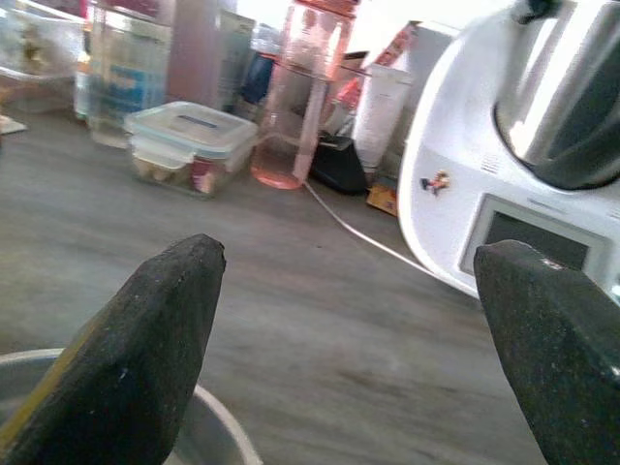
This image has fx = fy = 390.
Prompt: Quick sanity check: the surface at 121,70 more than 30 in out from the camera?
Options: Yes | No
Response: No

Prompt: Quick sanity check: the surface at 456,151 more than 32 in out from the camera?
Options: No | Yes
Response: No

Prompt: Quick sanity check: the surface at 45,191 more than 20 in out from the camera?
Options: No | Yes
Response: No

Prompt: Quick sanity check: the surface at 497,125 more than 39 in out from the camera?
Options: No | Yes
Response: No

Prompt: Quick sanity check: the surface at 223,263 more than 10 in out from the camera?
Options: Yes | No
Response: No

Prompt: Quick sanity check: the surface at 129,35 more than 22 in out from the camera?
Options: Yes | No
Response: No

